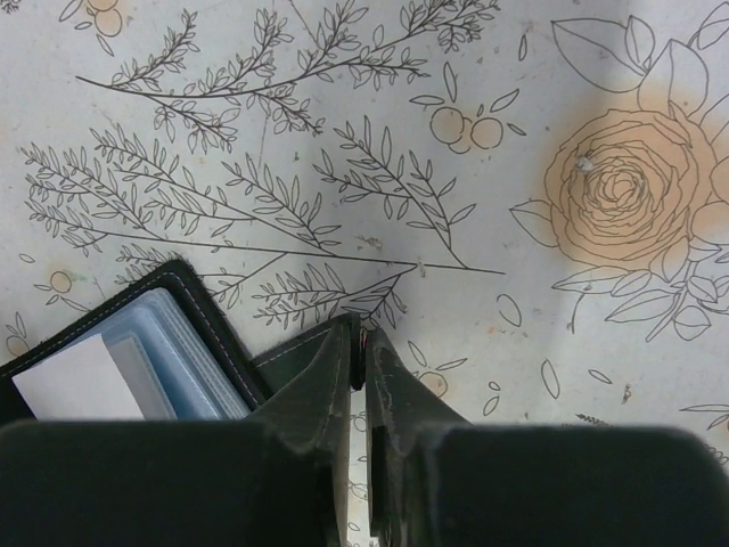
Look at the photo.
Tell me how far into the scene the point at column 195, row 51 sits, measured from the camera. A rough figure will do.
Answer: 138 mm
How much distance separates the camera from the point at column 649, row 403? A rough figure will do.
Answer: 141 mm
Kindly provide the distance between the point at column 463, row 33 and the point at column 466, row 47. A rough figure will do.
Answer: 3 mm
